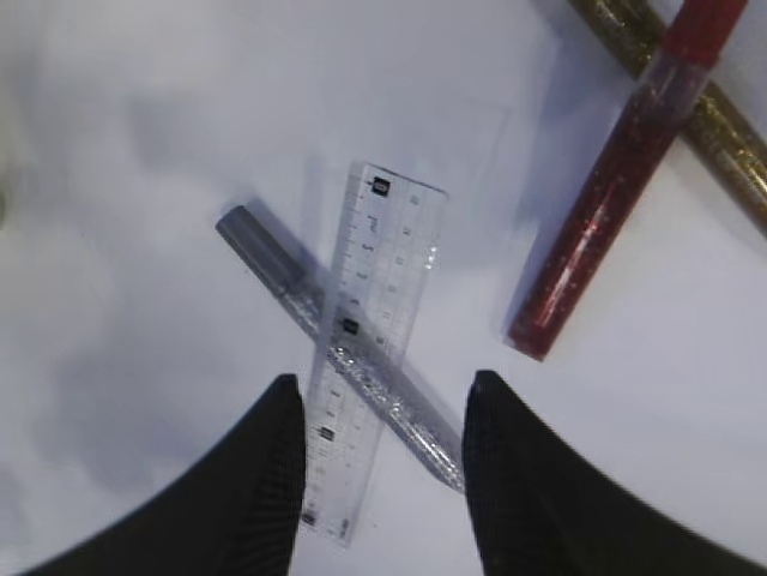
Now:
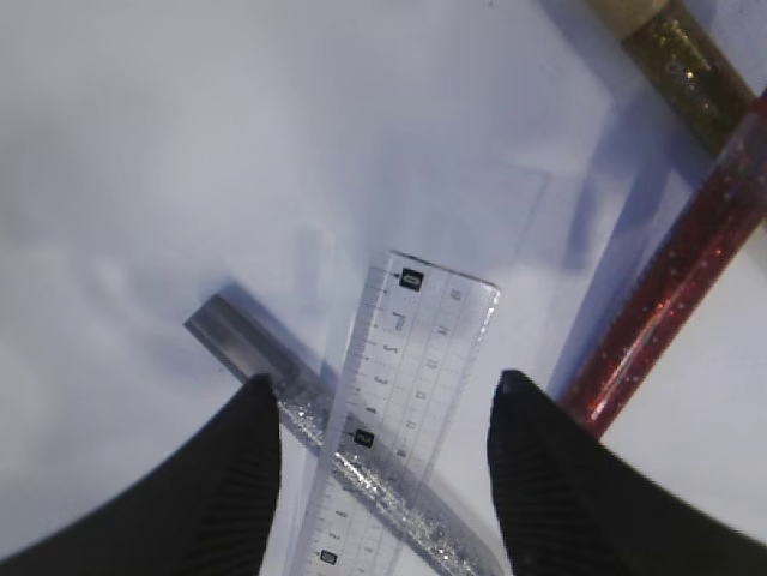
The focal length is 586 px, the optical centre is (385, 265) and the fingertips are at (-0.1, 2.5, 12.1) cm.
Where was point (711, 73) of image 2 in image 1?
[639, 20]
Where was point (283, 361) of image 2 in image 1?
[292, 265]
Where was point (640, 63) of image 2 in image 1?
[576, 6]
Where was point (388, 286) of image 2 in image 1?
[363, 193]
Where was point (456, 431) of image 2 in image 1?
[423, 324]
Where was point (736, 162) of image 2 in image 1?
[648, 89]
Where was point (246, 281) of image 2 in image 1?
[261, 190]
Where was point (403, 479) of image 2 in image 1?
[382, 364]
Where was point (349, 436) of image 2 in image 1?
[338, 323]
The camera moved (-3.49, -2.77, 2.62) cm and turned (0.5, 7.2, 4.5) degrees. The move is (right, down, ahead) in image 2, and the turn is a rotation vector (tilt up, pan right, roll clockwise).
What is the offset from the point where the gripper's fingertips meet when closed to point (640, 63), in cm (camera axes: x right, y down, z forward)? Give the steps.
Same point in image 1: (576, 6)
Lens distortion: small
Without the rotation = (576, 6) rotated by (-0.5, -7.2, -4.5) degrees = (477, 9)
Parallax in x = 477 - 640 = -163 px
Pixels from centre = 477 - 385 = 92 px
Depth = (focal length × move right - pixels from centre × move ahead) / parallax = (586 × (-3.49) - 92 × 2.62) / (-163) = (-2045.14 - 241.04) / (-163) = -2286.18 / (-163) = 14.0 cm
Right of the camera = (x - centre x) × depth / focal length = (640 - 385) × 14.0 / 586 = 6.1 cm
Down from the camera = (y - centre y) × depth / focal length = (63 - 265) × 14.0 / 586 = -4.8 cm
From the fingertips = (right, down, depth) - fingertips = (6.1, -4.8, 14.0) - (-0.1, 2.5, 12.1) = (6.2, -7.3, 1.9) cm
Would closing now pinch that exact spot? no
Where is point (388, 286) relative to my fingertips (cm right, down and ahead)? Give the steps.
Same point in image 1: (363, 193)
Lens distortion: small
Without the rotation = (363, 193) rotated by (-0.5, -7.2, -4.5) degrees = (283, 202)
Parallax in x = 283 - 388 = -105 px
Pixels from centre = 283 - 385 = -102 px
Depth = (focal length × move right - pixels from centre × move ahead) / parallax = (586 × (-3.49) - (-102) × 2.62) / (-105) = (-2045.14 - (-267.24)) / (-105) = -1777.9 / (-105) = 16.9 cm
Right of the camera = (x - centre x) × depth / focal length = (388 - 385) × 16.9 / 586 = 0.1 cm
Down from the camera = (y - centre y) × depth / focal length = (286 - 265) × 16.9 / 586 = 0.6 cm
From the fingertips = (right, down, depth) - fingertips = (0.1, 0.6, 16.9) - (-0.1, 2.5, 12.1) = (0.2, -1.9, 4.8) cm
Would closing now pinch that exact spot? no
